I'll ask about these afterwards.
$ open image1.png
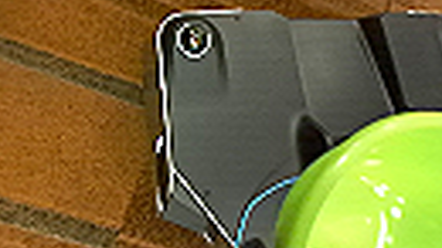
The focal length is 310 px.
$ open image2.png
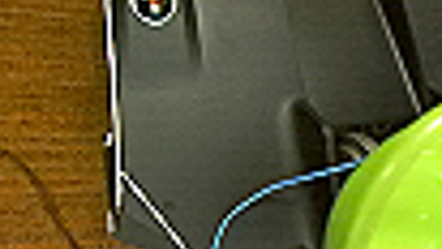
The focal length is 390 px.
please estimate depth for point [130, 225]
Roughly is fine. 0.46 meters
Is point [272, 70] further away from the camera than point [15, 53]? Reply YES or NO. NO
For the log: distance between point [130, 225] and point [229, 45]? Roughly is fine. 0.24 meters
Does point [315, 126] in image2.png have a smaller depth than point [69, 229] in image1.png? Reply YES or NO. YES
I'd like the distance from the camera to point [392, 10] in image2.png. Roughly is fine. 0.58 meters
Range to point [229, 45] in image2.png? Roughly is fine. 0.48 meters
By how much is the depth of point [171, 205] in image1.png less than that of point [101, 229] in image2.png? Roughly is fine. 0.32 meters
